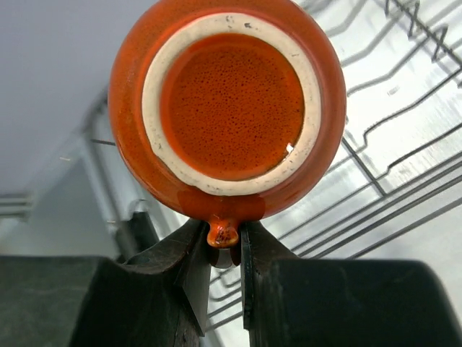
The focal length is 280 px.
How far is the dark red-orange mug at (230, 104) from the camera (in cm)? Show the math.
Real span ~ 7.5 cm
Opposite edges: (142, 16), (312, 186)
Span in pixels = sqrt((312 - 142)**2 + (186 - 16)**2) = 240 px
Depth = focal length * real span / span in pixels = 280 * 7.5 / 240 = 8.8 cm
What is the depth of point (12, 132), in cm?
42.7
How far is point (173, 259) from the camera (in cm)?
7.4
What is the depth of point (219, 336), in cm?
33.9
